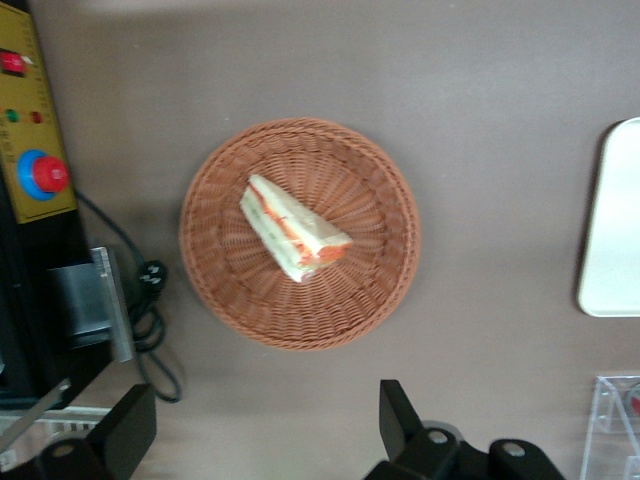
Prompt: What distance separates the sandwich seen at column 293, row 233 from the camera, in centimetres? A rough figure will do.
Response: 45 cm

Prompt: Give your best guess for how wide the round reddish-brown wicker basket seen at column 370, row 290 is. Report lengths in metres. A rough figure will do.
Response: 0.30 m

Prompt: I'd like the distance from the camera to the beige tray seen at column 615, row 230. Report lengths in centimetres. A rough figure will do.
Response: 51 cm

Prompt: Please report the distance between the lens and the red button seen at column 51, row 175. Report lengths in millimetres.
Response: 472 mm

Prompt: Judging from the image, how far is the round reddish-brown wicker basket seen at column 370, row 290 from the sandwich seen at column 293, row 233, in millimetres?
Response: 139 mm

